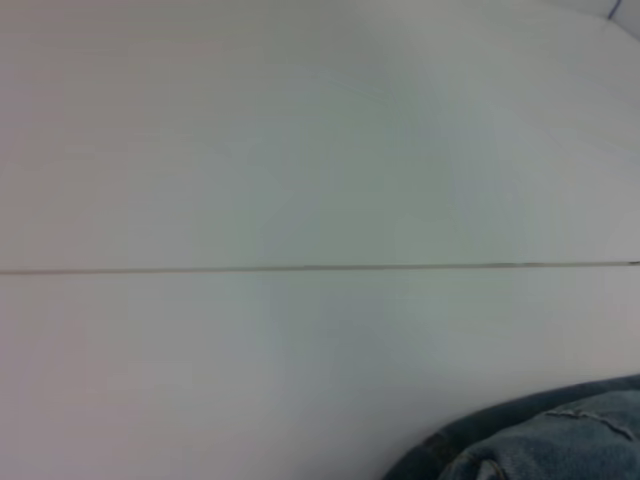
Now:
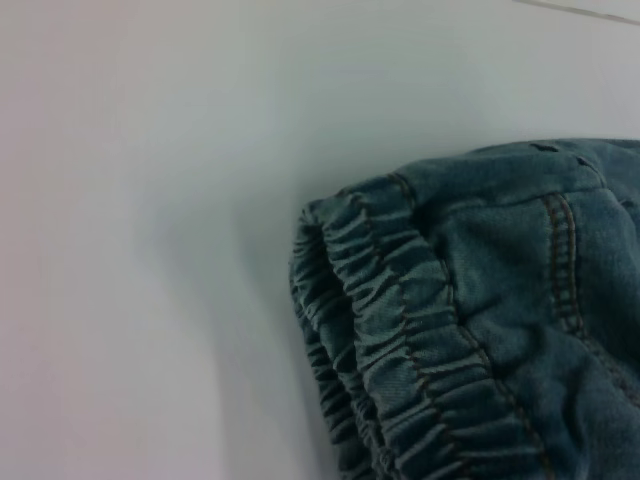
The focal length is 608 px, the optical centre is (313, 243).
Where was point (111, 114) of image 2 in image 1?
[91, 447]
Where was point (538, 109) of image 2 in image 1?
[490, 363]
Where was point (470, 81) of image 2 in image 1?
[422, 347]
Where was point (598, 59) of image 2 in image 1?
[535, 305]
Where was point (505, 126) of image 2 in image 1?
[462, 386]
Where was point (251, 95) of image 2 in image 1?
[221, 400]
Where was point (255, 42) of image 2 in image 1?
[222, 348]
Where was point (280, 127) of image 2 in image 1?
[250, 427]
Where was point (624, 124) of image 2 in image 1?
[574, 363]
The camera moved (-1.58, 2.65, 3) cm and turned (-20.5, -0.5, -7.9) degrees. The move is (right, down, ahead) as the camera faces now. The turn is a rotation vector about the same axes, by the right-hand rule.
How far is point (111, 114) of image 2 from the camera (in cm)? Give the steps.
In image 1: (91, 447)
Lens distortion: small
Without the rotation = (91, 447) rotated by (20.5, 0.5, 7.9) degrees = (96, 193)
Shift in y = 193 - 114 = 79 px
Pixels from centre = 193 - 243 = -50 px
Depth = (focal length * move down - pixels from centre * move ahead) / shift = (608 * 2.65 - (-50) * 3) / 79 = (1611.2 - (-150)) / 79 = 1761.2 / 79 = 22.3 cm
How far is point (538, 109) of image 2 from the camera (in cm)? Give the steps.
In image 1: (490, 363)
Lens distortion: small
Without the rotation = (490, 363) rotated by (20.5, 0.5, 7.9) degrees = (491, 167)
Shift in y = 167 - 109 = 58 px
Pixels from centre = 167 - 243 = -76 px
Depth = (focal length * move down - pixels from centre * move ahead) / shift = (608 * 2.65 - (-76) * 3) / 58 = (1611.2 - (-228)) / 58 = 1839.2 / 58 = 31.7 cm
